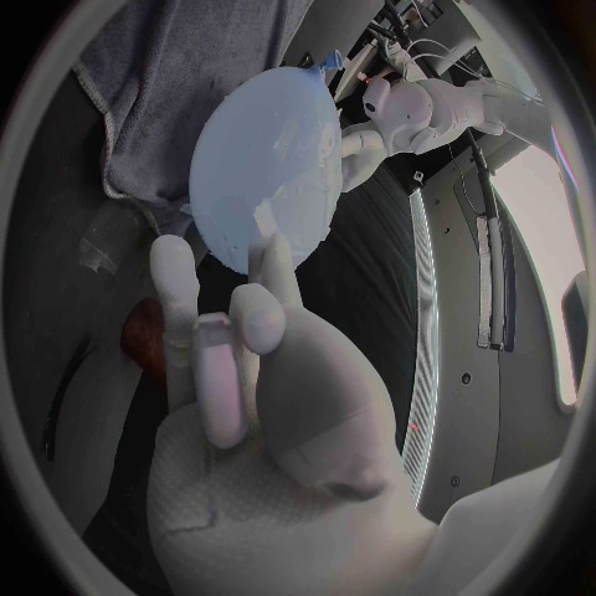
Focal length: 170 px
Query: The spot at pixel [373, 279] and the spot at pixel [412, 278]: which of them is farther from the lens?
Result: the spot at pixel [412, 278]
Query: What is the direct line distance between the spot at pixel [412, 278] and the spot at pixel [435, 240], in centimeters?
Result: 56.5 centimeters
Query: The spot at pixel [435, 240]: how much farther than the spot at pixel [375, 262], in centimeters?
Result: 29.0 centimeters
